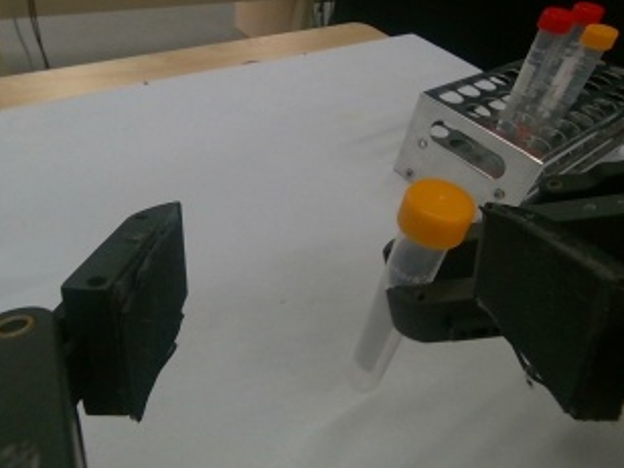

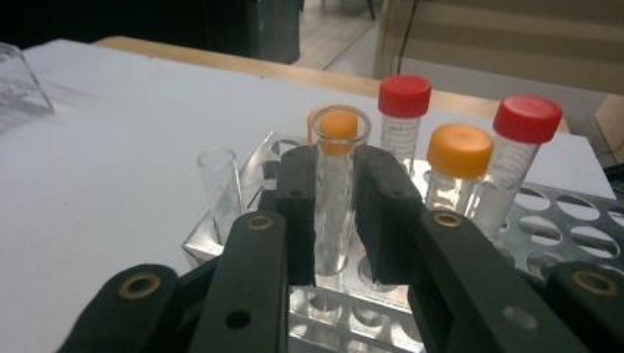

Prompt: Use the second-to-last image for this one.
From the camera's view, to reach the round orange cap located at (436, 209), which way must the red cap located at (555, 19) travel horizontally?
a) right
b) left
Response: b

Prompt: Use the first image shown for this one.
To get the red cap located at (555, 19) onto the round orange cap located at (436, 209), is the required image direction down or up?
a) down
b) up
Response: a

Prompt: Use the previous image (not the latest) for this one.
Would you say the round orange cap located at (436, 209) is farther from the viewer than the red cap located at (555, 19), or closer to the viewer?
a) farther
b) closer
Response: b

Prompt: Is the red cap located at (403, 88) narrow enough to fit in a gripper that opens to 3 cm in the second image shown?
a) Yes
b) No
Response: a

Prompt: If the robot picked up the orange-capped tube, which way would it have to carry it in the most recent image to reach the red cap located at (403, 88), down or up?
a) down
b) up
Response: b

